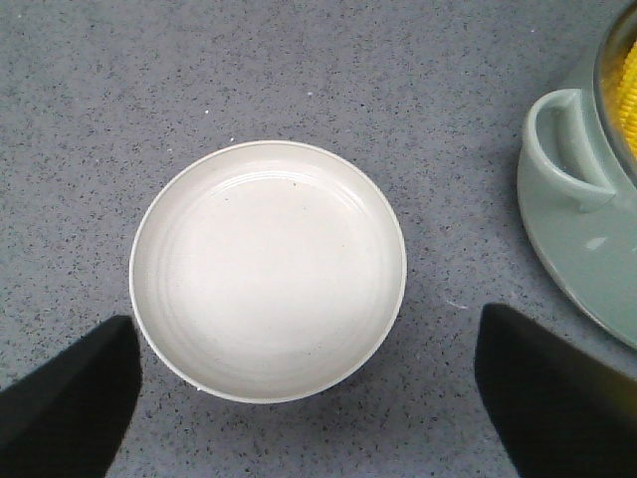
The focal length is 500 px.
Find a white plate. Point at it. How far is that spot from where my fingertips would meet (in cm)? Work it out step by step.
Where the fingertips would meet: at (306, 343), depth ~ 12.0 cm
White plate: at (269, 263), depth ~ 37.0 cm
Forward = object depth - fingertip depth = 37.0 - 12.0 = 25.0 cm
Right of the fingertips ~ -2.7 cm
Down from the fingertips ~ 0.3 cm
Distance = sqrt(forward**2 + right**2 + down**2) = sqrt(25.0**2 + (-2.7)**2 + 0.3**2) = 25.1 cm
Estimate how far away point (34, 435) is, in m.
0.073
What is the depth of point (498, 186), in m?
0.408
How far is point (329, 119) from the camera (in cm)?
43.8
